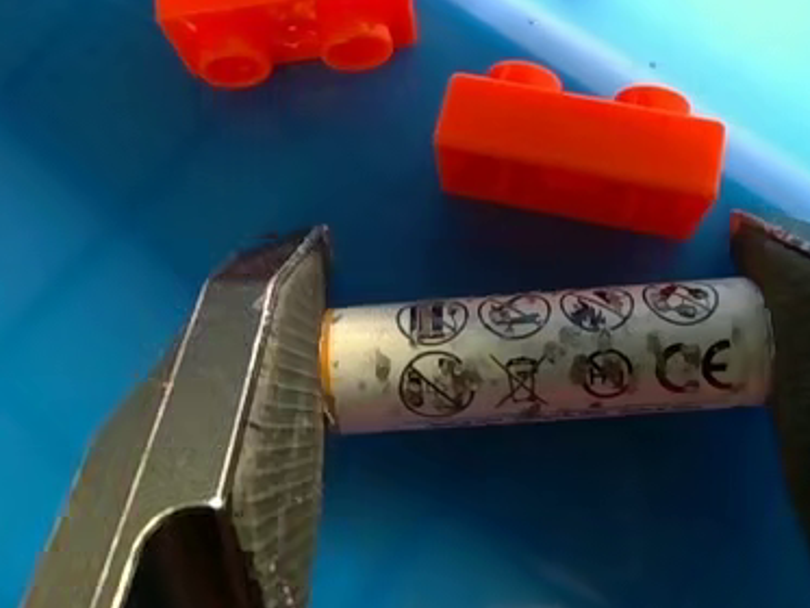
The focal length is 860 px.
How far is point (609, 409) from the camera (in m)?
0.090
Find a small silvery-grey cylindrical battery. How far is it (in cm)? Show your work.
Position in the image: (637, 346)
Opposite edges: (542, 293), (551, 419)
Size in pixels = sqrt((551 - 542)^2 + (419 - 293)^2) = 126 px
True size ≈ 1.3 cm
Distance from the camera = focal length * true size / size in pixels = 860 * 1.3 / 126 = 8.9 cm
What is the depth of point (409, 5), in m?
0.108
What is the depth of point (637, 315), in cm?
8.9
